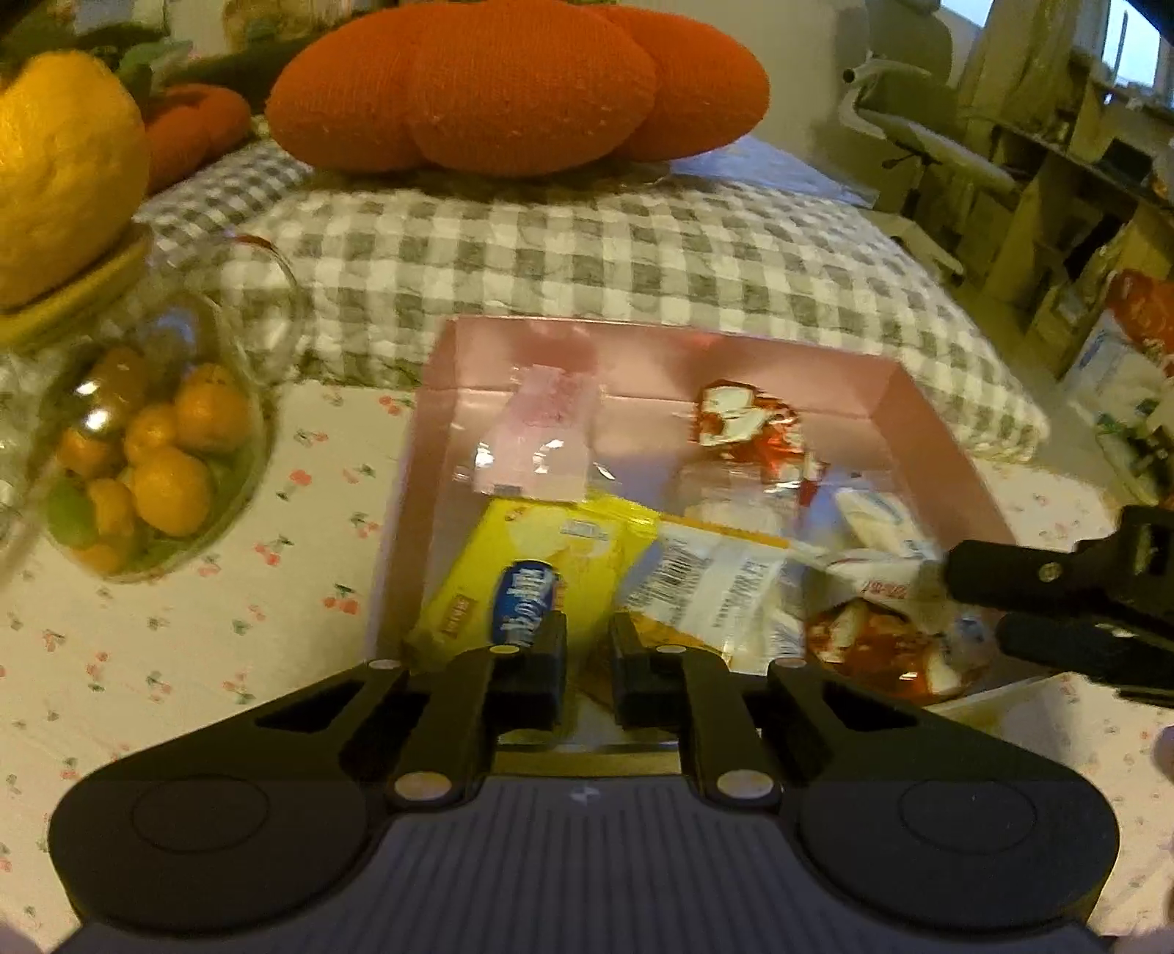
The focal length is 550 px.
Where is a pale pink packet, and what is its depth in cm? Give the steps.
Location: (544, 434)
Opposite edges: (490, 427), (591, 439)
Size in pixels = √((591 − 490)² + (439 − 427)²) = 102 px
Physical size ≈ 3.9 cm
Distance = focal length × physical size / size in pixels = 550 × 3.9 / 102 = 21.0 cm
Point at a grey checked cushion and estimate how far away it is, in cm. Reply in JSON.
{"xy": [588, 250], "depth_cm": 26.4}
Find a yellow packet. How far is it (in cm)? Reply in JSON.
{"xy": [544, 566], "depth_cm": 18.0}
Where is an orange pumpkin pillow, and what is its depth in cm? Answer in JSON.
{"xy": [514, 81], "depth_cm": 20.9}
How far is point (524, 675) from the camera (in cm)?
9.6
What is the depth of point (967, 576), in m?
0.12
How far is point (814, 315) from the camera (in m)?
0.27
